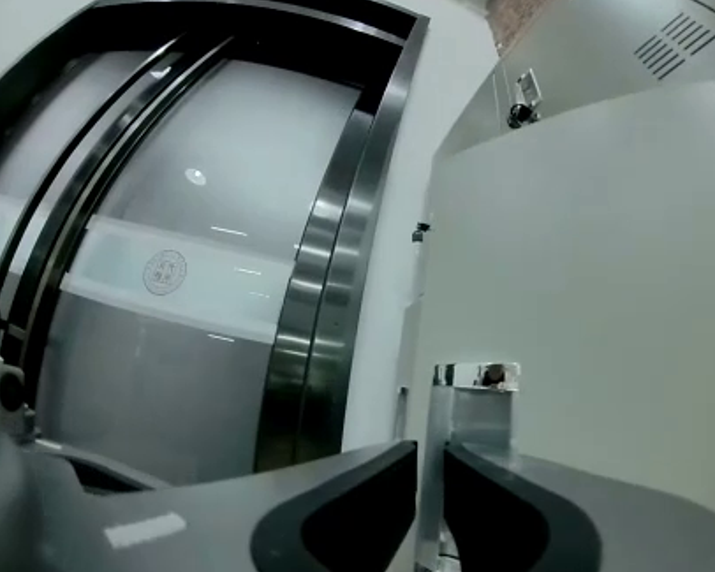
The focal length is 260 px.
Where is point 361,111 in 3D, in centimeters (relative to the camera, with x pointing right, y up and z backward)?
(-1.5, 73.8, -106.2)

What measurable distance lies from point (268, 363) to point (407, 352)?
15.09 inches

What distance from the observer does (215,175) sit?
0.842 metres

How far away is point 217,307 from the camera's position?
0.701 meters

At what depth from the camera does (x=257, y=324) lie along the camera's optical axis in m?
0.702

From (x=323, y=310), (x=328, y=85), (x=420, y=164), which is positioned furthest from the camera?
(x=328, y=85)

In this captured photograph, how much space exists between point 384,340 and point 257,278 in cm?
41.7

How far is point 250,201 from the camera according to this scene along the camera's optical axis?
828 millimetres

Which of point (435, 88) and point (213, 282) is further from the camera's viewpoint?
point (435, 88)

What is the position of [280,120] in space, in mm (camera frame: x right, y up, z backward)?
(-316, 624, -975)

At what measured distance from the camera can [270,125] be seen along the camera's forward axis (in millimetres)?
956

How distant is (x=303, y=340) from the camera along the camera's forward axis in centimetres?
69.7

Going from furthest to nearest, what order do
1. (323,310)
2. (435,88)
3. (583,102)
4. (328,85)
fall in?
(328,85), (435,88), (323,310), (583,102)

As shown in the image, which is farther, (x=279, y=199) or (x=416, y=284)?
(x=279, y=199)

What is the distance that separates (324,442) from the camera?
0.428m

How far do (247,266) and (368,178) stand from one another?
0.400m

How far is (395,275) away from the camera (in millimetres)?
571

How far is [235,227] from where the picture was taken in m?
0.789

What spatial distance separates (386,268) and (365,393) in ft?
0.858

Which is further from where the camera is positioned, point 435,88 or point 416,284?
point 435,88

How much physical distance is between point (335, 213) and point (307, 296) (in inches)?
11.14

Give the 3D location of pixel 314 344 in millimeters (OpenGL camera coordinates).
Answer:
(-81, -105, -492)

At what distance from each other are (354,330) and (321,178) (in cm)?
60.4
